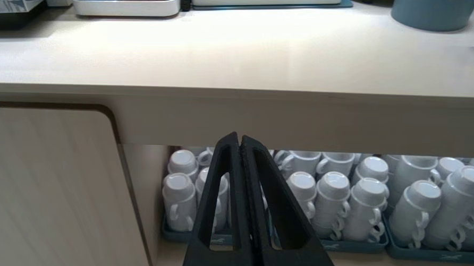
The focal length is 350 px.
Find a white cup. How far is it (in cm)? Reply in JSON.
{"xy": [177, 183], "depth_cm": 74.6}
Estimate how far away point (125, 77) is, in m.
0.450
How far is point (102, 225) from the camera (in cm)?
64.3
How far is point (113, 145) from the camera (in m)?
0.501
